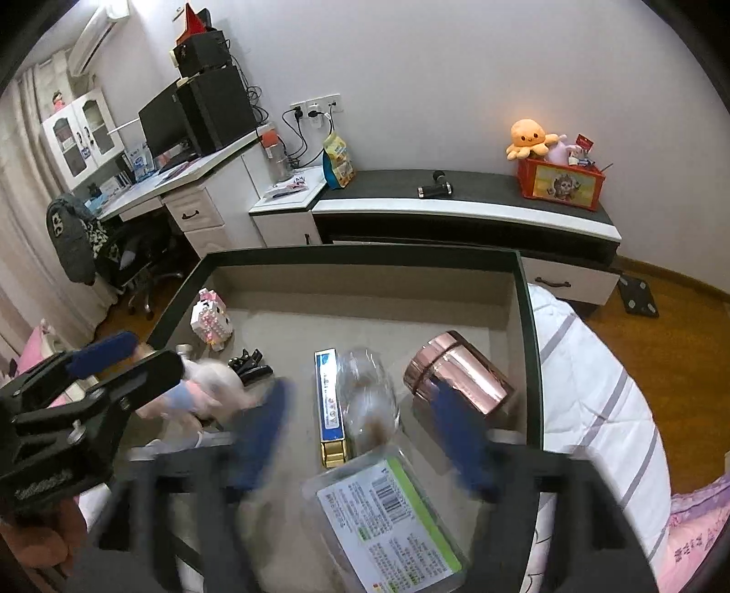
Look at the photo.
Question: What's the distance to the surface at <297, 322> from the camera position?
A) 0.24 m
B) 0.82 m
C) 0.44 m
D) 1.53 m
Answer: A) 0.24 m

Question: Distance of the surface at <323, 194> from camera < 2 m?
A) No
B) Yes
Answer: B) Yes

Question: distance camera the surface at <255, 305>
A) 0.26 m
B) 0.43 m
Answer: A) 0.26 m

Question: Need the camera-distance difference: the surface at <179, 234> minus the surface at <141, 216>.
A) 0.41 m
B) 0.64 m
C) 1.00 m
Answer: A) 0.41 m

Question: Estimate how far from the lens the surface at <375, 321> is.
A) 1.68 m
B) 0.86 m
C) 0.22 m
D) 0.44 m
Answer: C) 0.22 m

